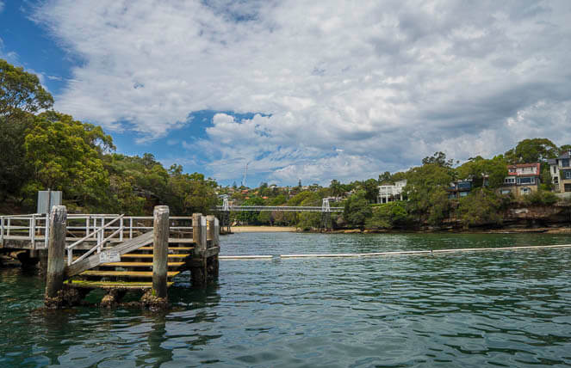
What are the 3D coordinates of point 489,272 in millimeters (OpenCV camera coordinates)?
(9589, 4187, 17483)

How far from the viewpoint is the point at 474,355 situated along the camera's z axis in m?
7.11

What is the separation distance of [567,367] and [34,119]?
4059 centimetres

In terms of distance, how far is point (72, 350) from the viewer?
7.65 meters

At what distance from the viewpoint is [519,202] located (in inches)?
3009

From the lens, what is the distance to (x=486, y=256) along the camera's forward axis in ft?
81.6

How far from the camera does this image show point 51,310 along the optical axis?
10.8m

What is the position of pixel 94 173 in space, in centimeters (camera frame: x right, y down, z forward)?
(-1855, -104, 3626)

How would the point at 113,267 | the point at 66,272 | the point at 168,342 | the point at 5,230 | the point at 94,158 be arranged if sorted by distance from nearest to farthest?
the point at 168,342 → the point at 66,272 → the point at 113,267 → the point at 5,230 → the point at 94,158

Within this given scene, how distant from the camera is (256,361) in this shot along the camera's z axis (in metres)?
6.98

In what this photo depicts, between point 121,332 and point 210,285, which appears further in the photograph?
point 210,285

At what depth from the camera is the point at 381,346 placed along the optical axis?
25.2 ft

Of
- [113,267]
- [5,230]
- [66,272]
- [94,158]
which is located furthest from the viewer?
[94,158]

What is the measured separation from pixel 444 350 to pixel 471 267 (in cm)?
1372

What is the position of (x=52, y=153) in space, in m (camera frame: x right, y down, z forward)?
(-20.72, -2.72, 33.19)

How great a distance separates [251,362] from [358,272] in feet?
39.9

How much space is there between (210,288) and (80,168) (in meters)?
27.2

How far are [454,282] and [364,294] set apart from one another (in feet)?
15.2

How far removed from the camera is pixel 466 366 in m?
6.60

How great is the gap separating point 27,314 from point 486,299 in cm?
1367

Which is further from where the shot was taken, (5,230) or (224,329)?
(5,230)

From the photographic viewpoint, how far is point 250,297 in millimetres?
12951
